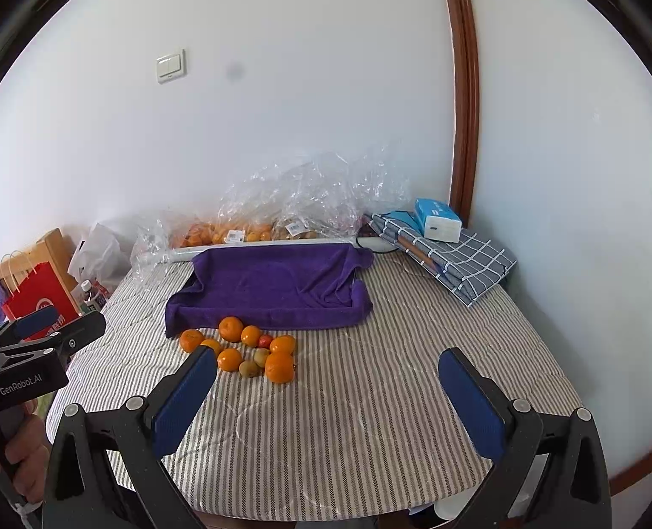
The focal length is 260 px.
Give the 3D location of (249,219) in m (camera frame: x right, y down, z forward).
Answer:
(-0.200, -0.118, 0.656)

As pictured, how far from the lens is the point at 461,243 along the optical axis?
0.55 metres

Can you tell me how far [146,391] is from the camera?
0.29 meters

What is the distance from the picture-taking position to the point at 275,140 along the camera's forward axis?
24.29 inches

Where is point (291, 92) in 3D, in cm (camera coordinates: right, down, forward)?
(-8.7, -43.5, 55.6)

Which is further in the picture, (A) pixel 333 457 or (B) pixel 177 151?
(B) pixel 177 151

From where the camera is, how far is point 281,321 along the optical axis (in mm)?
392

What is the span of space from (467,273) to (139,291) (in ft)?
2.31

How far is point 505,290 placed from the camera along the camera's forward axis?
543 millimetres

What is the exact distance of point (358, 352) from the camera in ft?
1.19

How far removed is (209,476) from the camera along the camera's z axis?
20.2cm

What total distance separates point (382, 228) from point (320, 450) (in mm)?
460

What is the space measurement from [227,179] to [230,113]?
185mm

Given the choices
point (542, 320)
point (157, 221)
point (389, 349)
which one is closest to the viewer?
point (389, 349)

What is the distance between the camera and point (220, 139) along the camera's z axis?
59.7 cm

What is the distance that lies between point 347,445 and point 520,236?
1.843 feet

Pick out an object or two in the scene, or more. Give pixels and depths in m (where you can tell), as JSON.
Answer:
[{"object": "folded checked cloth", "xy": [459, 256]}, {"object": "blue-and-white box", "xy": [437, 220], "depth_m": 0.534}]

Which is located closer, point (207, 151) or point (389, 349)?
point (389, 349)
